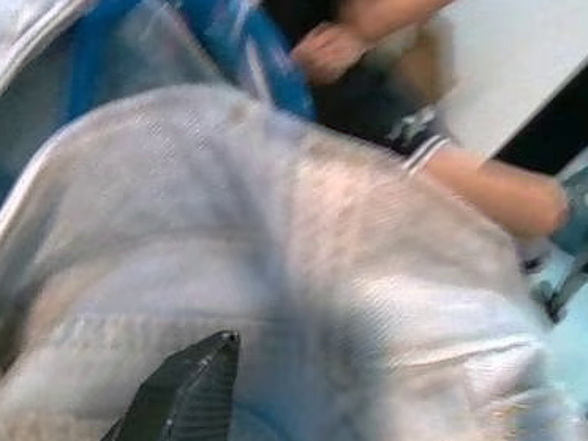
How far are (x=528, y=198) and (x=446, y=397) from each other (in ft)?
3.059

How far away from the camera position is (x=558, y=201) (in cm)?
97.2

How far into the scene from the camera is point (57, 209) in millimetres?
142

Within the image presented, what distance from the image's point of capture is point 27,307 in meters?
0.143

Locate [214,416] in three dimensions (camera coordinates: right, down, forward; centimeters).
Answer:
(-1.2, 3.0, 9.9)

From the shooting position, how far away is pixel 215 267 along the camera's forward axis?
13.2 cm

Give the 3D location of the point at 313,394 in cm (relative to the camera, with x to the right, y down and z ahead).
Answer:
(0.4, 3.4, 12.5)

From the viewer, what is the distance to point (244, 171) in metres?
0.132

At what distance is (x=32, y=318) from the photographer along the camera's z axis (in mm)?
142

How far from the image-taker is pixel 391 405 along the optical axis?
0.386ft

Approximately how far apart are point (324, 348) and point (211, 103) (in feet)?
0.182

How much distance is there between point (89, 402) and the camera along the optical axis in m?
0.130

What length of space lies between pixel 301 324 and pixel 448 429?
0.035m

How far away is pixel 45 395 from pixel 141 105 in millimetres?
62

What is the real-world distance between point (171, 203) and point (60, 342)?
35mm

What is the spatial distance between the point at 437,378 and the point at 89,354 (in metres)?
0.069

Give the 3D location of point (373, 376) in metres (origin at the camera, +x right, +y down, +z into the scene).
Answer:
(0.015, 0.030, 0.119)

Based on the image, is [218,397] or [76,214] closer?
[218,397]

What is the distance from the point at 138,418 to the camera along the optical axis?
0.282 feet
